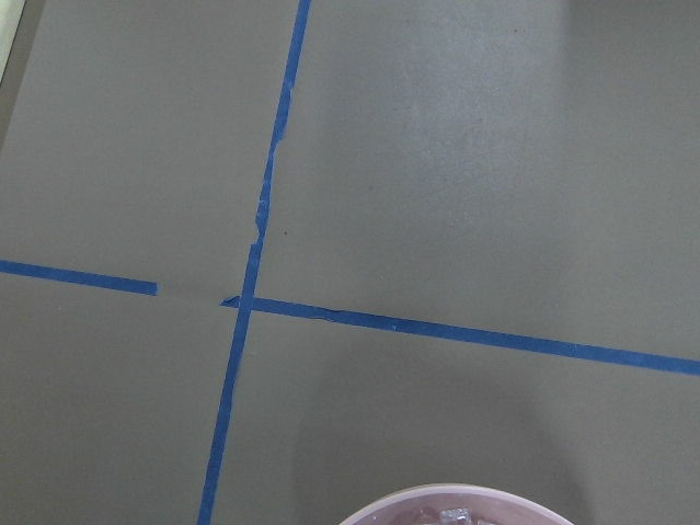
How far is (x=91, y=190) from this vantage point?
1.363 ft

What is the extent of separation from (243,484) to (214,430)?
44 millimetres

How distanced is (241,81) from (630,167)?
0.312 m

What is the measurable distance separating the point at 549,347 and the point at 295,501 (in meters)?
0.211

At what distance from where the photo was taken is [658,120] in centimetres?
38.1

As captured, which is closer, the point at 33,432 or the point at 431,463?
the point at 431,463

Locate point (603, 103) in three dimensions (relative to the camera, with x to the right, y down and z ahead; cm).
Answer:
(19.4, -12.2, 38.7)

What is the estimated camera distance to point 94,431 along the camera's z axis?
0.382 metres

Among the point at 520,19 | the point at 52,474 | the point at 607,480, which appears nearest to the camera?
the point at 607,480

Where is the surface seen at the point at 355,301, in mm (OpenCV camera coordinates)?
(4, 30, 379)

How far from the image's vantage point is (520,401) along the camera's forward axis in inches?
14.02

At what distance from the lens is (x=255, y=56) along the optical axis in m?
0.422

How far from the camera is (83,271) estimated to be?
1.327 ft

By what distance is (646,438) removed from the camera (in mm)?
344

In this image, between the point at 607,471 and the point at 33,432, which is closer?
the point at 607,471

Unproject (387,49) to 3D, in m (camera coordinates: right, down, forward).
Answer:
(0.030, -0.173, 0.412)

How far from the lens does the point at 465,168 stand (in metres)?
0.388

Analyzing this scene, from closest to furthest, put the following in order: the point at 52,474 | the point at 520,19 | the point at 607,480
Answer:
the point at 607,480, the point at 52,474, the point at 520,19

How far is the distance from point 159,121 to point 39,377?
224 mm

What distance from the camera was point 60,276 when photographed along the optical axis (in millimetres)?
405

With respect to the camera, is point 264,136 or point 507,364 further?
point 264,136

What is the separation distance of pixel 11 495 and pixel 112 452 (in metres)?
0.084

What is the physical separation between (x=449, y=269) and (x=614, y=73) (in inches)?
7.86
